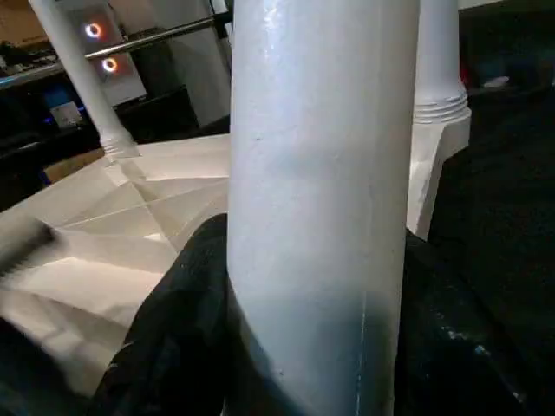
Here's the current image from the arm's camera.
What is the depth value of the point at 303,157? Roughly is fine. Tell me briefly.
Roughly 62 millimeters from the viewpoint.
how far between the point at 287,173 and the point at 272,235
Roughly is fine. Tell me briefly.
Looks like 12 millimeters.
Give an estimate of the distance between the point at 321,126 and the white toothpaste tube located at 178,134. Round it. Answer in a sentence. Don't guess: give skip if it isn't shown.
skip
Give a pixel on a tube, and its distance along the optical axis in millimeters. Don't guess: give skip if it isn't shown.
321,174, 62 millimeters
